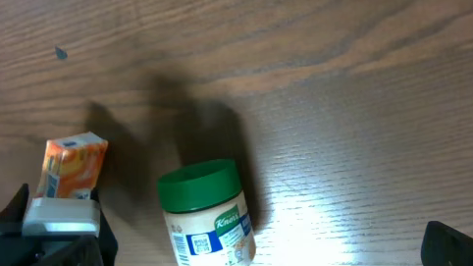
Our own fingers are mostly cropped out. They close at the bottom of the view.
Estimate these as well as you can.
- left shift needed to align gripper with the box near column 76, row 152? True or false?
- true
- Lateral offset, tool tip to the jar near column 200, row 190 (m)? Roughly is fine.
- 0.04 meters to the left, roughly.
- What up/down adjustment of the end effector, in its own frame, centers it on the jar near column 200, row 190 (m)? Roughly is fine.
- The gripper should go 0.06 meters down.
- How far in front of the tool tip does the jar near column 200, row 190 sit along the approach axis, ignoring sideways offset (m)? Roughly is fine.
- 0.12 meters in the pointing direction.
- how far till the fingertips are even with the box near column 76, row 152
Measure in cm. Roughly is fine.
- Around 18 centimeters to go.
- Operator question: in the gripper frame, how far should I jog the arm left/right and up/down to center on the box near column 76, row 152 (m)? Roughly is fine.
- The gripper should go 0.16 meters to the left and 0.06 meters down.
